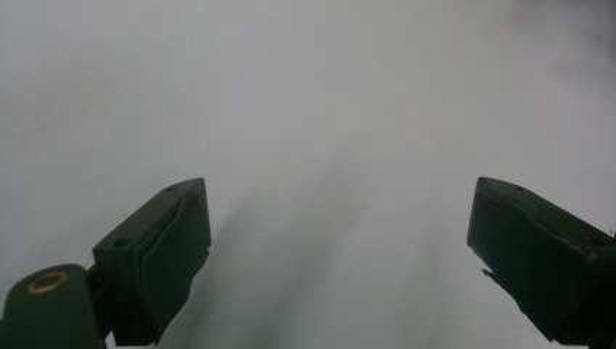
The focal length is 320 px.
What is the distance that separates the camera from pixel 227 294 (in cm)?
11.9

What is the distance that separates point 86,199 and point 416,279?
13.9cm

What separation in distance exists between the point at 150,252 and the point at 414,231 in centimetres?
11.8

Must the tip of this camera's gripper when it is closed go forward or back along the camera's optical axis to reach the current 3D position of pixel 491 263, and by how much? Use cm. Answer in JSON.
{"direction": "back", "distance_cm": 2.9}

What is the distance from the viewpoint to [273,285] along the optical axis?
0.12m

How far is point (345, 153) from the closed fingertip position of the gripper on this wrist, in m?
0.05

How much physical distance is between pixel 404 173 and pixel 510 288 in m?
0.09

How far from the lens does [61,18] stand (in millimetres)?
146

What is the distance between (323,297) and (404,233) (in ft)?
0.16

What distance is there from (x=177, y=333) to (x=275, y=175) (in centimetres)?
7.1

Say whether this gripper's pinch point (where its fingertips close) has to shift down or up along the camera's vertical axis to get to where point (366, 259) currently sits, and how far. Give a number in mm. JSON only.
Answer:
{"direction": "down", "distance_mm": 35}

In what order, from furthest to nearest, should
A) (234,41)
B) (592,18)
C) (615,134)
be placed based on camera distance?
(592,18) → (615,134) → (234,41)

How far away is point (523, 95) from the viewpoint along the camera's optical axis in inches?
8.12

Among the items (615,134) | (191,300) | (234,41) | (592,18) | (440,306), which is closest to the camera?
(191,300)

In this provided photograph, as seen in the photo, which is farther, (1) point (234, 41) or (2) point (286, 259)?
(1) point (234, 41)

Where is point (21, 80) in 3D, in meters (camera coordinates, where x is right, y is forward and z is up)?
(-0.120, 0.131, 0.039)

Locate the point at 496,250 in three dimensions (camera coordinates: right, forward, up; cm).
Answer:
(4.9, 8.1, -2.0)

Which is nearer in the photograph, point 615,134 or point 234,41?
point 234,41

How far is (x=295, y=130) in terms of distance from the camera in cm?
15.4

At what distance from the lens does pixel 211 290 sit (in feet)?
0.39

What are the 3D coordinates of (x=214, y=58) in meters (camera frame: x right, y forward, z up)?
(-0.047, 0.158, 0.058)

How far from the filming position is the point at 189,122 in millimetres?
142

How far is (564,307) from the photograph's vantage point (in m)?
0.06

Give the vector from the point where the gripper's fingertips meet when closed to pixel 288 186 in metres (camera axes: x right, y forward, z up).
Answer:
(-0.019, 0.030, -0.003)

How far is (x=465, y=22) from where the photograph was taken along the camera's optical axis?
22.1cm

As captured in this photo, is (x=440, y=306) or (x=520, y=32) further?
(x=520, y=32)

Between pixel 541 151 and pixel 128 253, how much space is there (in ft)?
0.72
